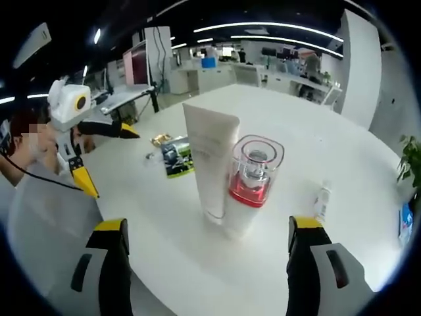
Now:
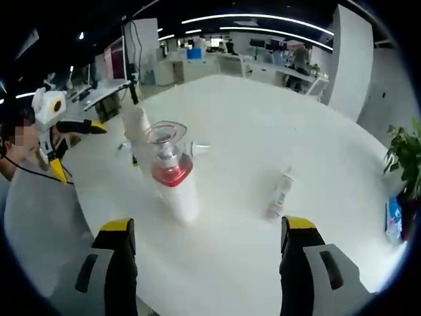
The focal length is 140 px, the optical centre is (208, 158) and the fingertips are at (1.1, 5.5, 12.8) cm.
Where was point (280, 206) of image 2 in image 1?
[323, 217]
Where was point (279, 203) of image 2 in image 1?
[322, 215]
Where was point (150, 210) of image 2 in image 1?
[189, 222]
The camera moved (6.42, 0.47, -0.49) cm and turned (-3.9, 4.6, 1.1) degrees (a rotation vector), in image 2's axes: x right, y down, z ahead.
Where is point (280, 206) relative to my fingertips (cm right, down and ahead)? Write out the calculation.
Match in image 1: (323, 217)
Lens distortion: too large to triangulate
Estimated depth ≈ 19.7 cm
Right of the camera ≈ 11.8 cm
Down from the camera ≈ 7.7 cm
Offset = (right, down, depth) − fingertips = (11.8, 7.7, 19.7) − (1.1, 5.5, 12.8) = (10.7, 2.2, 6.9) cm
Would closing now pinch that exact spot? no
